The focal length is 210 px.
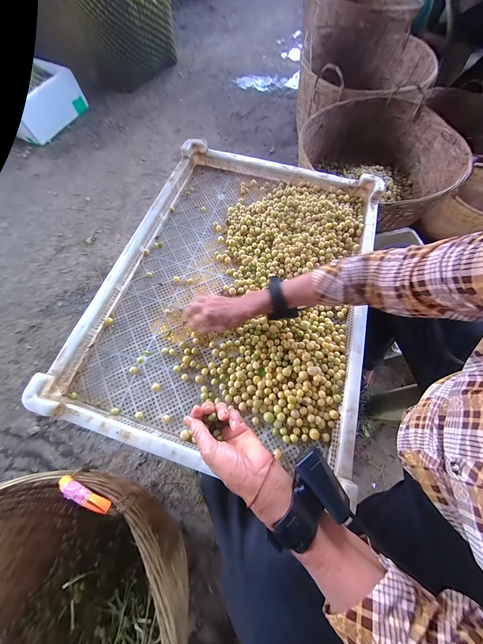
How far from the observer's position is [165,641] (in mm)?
320

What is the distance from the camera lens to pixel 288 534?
0.22 meters

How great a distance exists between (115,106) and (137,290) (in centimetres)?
185.4

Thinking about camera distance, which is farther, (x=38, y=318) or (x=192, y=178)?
(x=38, y=318)

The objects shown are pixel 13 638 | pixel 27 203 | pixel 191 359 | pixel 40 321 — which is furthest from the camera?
pixel 27 203

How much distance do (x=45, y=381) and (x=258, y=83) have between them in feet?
7.98

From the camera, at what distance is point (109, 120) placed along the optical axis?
4.659 feet

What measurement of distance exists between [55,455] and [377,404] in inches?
42.65

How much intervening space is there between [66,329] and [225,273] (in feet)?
2.49

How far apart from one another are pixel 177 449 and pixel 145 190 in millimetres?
1303

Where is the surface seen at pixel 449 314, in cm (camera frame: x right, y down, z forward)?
(26.4, -1.0, 27.0)

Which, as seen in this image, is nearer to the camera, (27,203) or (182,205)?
(182,205)

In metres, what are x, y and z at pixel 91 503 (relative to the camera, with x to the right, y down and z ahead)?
(-0.249, 0.301, 0.353)

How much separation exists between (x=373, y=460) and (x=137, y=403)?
2.390 ft

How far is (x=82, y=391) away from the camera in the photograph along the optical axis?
44.4cm

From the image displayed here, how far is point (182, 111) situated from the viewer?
55.95 inches

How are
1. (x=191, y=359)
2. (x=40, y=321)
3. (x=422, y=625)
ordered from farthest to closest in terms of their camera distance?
1. (x=40, y=321)
2. (x=191, y=359)
3. (x=422, y=625)

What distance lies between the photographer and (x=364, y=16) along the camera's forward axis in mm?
1296

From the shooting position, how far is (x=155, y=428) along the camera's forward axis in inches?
16.25

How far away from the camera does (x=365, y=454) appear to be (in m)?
0.69

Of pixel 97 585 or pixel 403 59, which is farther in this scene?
pixel 403 59

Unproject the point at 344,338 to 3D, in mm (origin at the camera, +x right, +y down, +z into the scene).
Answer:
(225, 37, 467)

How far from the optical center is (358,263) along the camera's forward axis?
338mm
